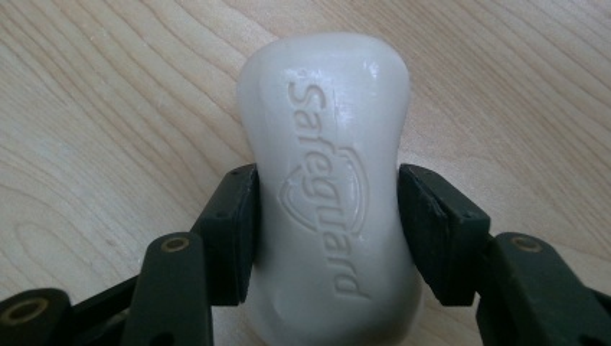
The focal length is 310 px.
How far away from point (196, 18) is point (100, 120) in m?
0.05

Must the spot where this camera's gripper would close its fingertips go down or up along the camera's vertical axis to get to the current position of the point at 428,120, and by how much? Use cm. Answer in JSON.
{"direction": "up", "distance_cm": 2.5}

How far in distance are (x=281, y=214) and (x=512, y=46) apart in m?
0.10

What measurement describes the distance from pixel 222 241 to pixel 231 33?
0.267 ft

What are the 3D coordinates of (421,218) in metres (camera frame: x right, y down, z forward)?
(0.028, 0.011, 0.075)

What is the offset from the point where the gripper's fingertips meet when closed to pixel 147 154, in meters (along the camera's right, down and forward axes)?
(-0.066, -0.013, 0.001)

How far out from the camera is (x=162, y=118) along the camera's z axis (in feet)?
0.37

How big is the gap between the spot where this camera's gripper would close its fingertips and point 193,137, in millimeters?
52

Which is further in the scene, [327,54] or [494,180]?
[494,180]

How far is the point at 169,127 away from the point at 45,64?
54 mm

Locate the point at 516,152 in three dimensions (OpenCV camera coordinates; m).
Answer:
(0.073, -0.007, 0.107)

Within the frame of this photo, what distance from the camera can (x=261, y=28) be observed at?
113 millimetres

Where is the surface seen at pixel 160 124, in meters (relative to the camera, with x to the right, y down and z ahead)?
(-0.052, -0.017, 0.113)

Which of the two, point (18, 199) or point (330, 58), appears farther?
point (18, 199)

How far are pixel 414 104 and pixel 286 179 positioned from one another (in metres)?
0.06

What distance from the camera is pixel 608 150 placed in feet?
0.35

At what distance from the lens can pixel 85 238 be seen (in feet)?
0.37

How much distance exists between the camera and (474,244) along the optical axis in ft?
0.21

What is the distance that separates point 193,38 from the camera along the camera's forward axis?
4.50 inches

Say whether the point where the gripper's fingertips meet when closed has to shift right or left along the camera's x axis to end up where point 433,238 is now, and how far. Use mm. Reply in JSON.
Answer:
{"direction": "right", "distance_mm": 20}

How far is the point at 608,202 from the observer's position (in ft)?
0.34

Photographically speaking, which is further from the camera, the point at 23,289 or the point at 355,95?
the point at 23,289

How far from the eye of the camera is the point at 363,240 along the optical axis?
0.226 feet

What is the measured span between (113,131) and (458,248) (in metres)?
0.12

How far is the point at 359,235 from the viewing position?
0.225ft
